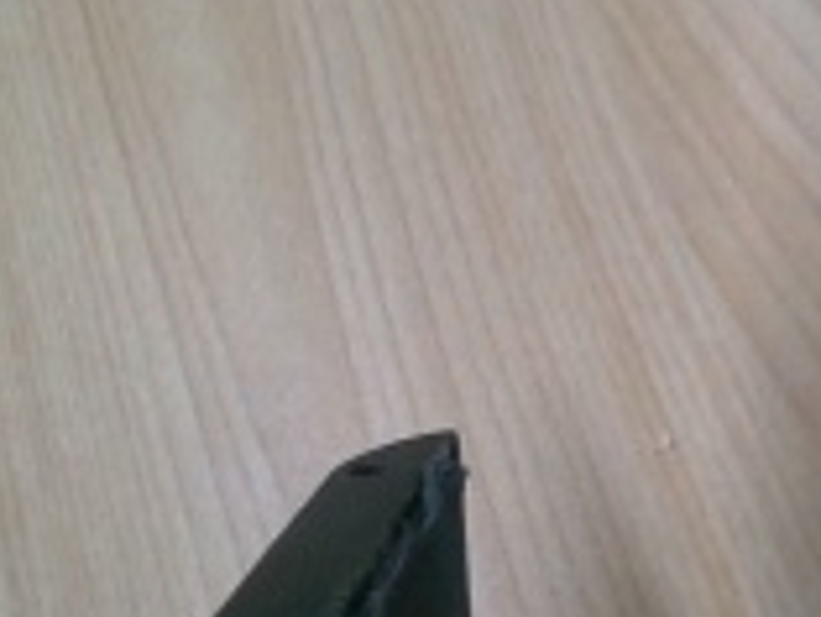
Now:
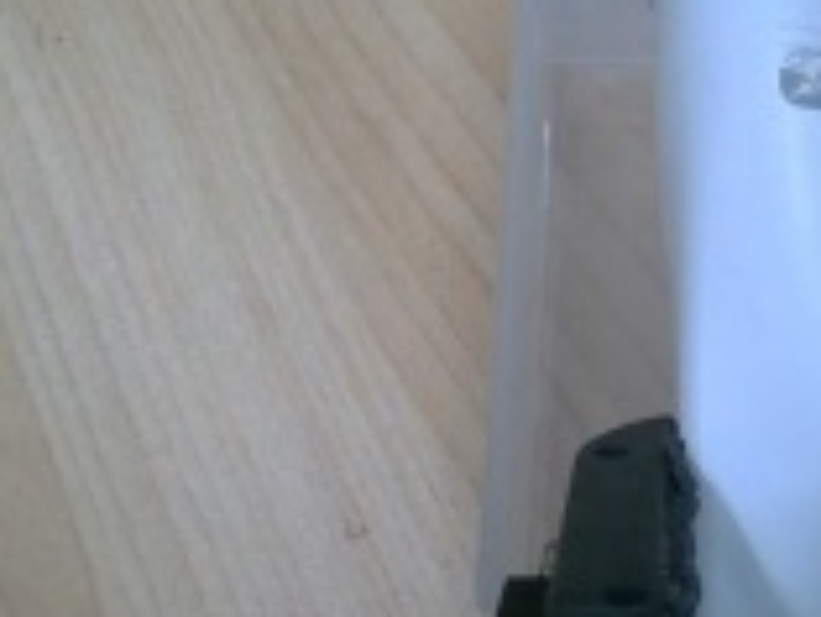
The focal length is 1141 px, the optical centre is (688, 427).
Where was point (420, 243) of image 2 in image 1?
[748, 163]
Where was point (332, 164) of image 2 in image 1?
[660, 87]
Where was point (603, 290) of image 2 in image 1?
out of view
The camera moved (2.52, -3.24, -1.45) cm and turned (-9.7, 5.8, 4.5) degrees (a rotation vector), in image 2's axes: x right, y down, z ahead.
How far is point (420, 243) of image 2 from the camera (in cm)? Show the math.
Match in image 1: (748, 163)
Lens distortion: small
Corrected for the turn = (748, 163) rotated by (9.7, -5.8, -4.5) degrees = (602, -51)
Disparity in y = -51 - 243 = -294 px
Pixels from centre = -51 - 427 = -478 px
Depth = (focal length · move down - pixels from centre · move ahead) / disparity = (1141 · (-3.24) - (-478) · (-1.45)) / (-294) = (-3696.84 - 693.1) / (-294) = -4389.94 / (-294) = 14.9 cm
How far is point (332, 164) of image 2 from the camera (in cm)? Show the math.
Match in image 1: (660, 87)
Lens distortion: small
Corrected for the turn = (660, 87) rotated by (9.7, -5.8, -4.5) degrees = (501, -133)
Disparity in y = -133 - 164 = -297 px
Pixels from centre = -133 - 427 = -560 px
Depth = (focal length · move down - pixels from centre · move ahead) / disparity = (1141 · (-3.24) - (-560) · (-1.45)) / (-297) = (-3696.84 - 812) / (-297) = -4508.84 / (-297) = 15.2 cm
